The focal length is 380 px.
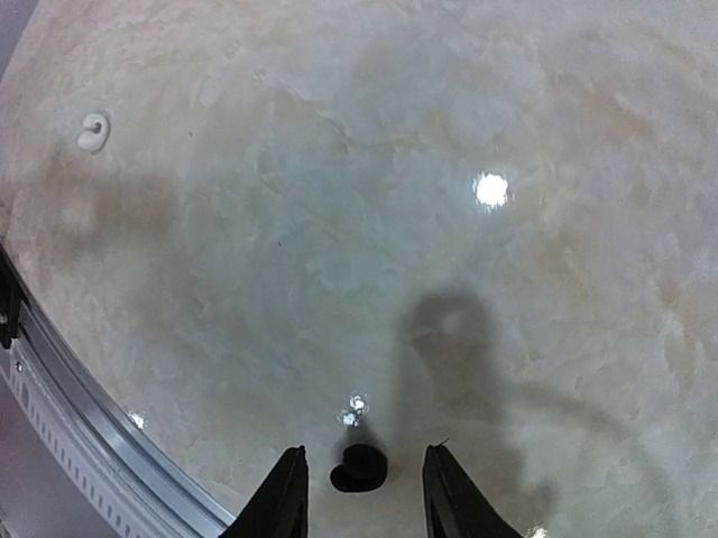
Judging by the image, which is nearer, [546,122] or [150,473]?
[546,122]

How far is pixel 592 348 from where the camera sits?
13.2 cm

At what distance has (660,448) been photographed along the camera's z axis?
12.0 centimetres

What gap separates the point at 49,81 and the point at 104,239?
0.197 meters

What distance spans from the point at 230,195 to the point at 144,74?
0.392 feet

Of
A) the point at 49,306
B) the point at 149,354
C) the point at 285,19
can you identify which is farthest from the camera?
the point at 49,306

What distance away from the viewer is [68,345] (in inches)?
8.66

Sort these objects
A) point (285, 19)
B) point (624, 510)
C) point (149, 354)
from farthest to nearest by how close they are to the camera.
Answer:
point (149, 354) > point (285, 19) > point (624, 510)

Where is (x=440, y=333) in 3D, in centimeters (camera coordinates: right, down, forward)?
(3.2, 2.6, 14.9)

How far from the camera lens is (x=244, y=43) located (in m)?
0.175

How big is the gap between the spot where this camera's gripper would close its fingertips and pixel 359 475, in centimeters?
6.8

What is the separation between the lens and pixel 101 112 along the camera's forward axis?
210mm

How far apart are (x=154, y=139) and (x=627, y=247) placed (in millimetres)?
245

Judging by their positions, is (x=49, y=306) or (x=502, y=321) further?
(x=49, y=306)

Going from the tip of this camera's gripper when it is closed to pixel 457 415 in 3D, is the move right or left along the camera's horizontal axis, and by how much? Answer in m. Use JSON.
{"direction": "right", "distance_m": 0.039}

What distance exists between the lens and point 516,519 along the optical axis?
0.138 m

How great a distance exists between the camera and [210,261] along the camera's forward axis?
18.0 cm

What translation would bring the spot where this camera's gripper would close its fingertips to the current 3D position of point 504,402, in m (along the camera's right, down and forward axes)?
(0.057, 0.002, 0.049)

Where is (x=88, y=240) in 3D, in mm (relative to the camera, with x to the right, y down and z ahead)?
(-182, -18, 211)

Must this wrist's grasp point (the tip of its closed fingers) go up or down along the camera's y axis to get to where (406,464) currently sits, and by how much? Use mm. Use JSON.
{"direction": "down", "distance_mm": 34}

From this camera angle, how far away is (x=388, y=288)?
0.155 m

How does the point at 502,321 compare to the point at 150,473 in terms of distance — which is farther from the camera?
the point at 150,473

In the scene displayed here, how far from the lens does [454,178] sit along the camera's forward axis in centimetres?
14.7

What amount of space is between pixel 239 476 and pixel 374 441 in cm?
8.2

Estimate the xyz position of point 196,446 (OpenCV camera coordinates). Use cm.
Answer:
(-9.2, 10.1, 18.5)

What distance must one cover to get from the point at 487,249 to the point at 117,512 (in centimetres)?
31.7

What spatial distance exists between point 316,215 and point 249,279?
0.044m
